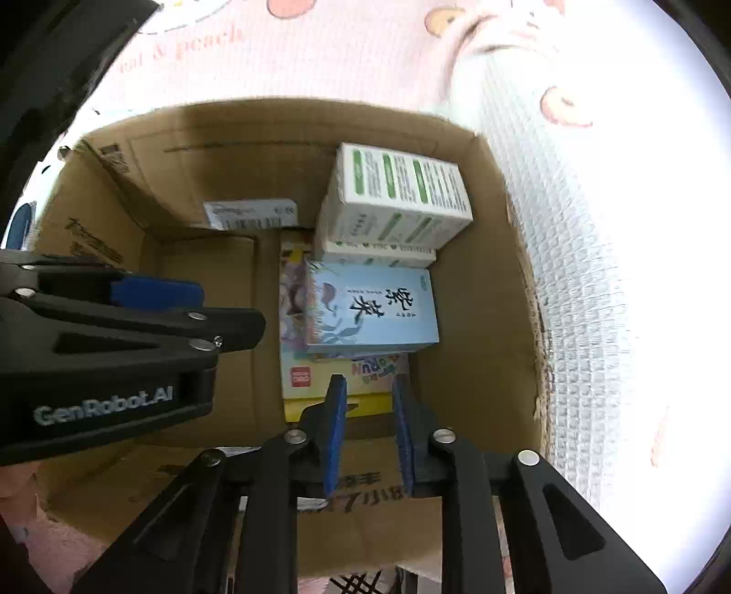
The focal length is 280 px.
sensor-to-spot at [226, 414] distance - 224 mm
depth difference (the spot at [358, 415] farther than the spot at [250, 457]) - 176 mm
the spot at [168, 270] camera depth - 238 mm
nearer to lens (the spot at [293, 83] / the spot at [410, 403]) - the spot at [410, 403]
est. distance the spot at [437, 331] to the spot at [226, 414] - 201 mm
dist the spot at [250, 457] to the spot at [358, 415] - 187 mm
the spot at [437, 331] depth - 214 mm
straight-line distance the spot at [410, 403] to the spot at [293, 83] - 362 mm
